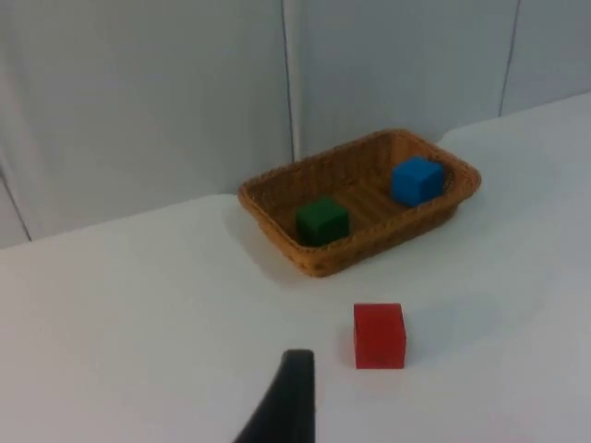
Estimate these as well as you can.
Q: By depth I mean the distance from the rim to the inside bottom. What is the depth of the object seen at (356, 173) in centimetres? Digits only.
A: 5.4
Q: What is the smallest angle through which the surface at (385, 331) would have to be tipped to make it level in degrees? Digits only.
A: 4
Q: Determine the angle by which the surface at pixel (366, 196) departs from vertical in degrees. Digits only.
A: 90
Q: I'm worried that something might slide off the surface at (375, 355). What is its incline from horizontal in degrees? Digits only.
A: 87
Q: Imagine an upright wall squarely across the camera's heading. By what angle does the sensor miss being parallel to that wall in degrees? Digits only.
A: 36
